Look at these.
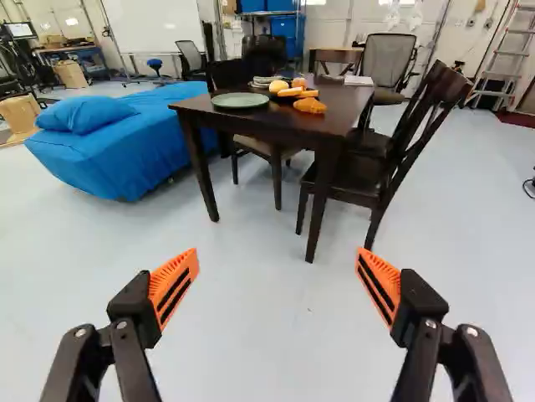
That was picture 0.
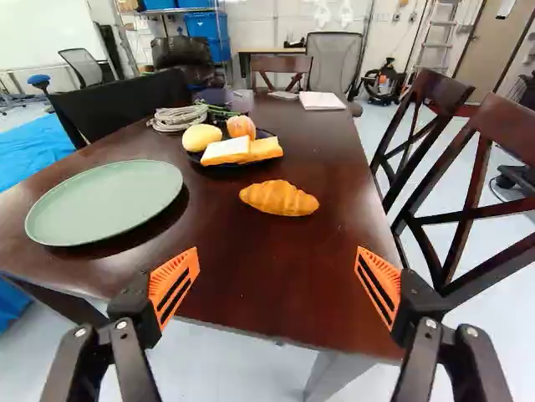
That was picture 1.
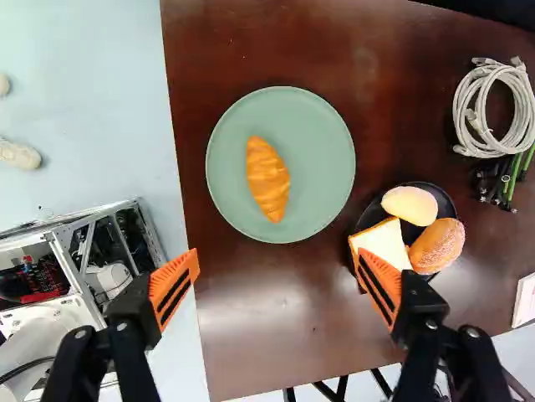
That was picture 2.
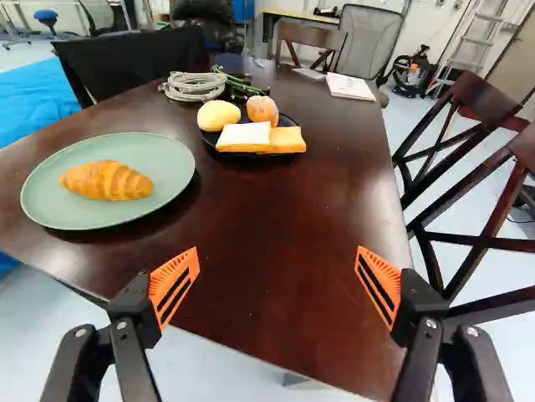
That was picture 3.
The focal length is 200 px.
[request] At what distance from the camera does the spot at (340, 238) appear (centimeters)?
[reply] 31.0 cm
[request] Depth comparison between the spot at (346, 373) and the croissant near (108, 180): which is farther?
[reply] The croissant near (108, 180)
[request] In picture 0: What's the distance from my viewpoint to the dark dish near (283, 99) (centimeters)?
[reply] 92.0 cm
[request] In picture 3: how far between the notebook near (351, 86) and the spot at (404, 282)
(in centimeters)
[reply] 93.3 cm
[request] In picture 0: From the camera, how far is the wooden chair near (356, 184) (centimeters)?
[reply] 97.5 cm
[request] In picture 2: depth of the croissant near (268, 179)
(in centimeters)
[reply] 30.2 cm
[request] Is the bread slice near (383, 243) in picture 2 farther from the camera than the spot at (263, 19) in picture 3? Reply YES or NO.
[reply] NO
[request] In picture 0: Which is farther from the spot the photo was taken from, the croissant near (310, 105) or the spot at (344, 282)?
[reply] The spot at (344, 282)
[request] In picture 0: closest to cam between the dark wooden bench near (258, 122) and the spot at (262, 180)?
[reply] The dark wooden bench near (258, 122)
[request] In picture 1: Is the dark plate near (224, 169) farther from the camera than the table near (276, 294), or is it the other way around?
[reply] The dark plate
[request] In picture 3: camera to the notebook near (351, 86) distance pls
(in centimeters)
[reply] 82.7 cm
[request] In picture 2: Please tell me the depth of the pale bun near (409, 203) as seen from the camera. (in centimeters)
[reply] 34.9 cm
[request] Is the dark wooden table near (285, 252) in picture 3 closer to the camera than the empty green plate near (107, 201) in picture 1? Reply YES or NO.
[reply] YES
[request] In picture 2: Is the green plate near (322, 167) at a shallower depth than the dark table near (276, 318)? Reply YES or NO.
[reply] YES
